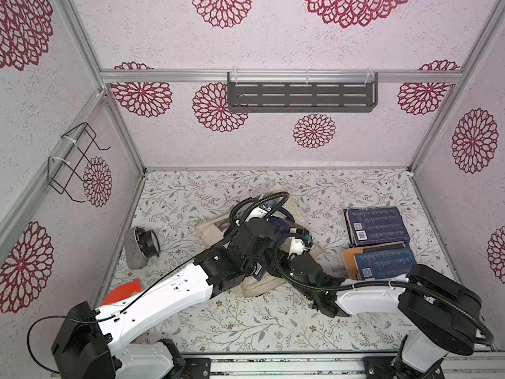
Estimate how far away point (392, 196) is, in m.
1.147
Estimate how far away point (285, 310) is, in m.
0.866
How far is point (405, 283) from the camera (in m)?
0.508
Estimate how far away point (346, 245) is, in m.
1.008
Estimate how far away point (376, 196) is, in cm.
114.7
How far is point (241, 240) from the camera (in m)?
0.558
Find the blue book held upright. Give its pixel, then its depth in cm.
(363, 226), 99.2 cm
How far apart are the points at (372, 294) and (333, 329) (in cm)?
33.5
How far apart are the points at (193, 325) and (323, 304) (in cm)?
40.5
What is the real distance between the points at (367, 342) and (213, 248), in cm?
54.0
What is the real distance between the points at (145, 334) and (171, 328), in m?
0.071
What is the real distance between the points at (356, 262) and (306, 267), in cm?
30.7
